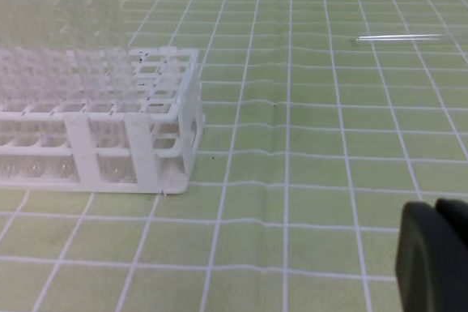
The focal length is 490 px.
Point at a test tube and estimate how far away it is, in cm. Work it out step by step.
Location: (77, 26)
Opposite edges: (72, 47), (96, 41)
Apparent size = √((96 − 72)² + (47 − 41)²) = 25 px
Real size ≈ 1.5 cm
Depth = focal length × real size ÷ apparent size = 490 × 1.5 ÷ 25 = 29.4 cm
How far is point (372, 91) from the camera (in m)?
0.483
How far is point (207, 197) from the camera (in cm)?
35.6
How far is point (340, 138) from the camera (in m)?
0.416
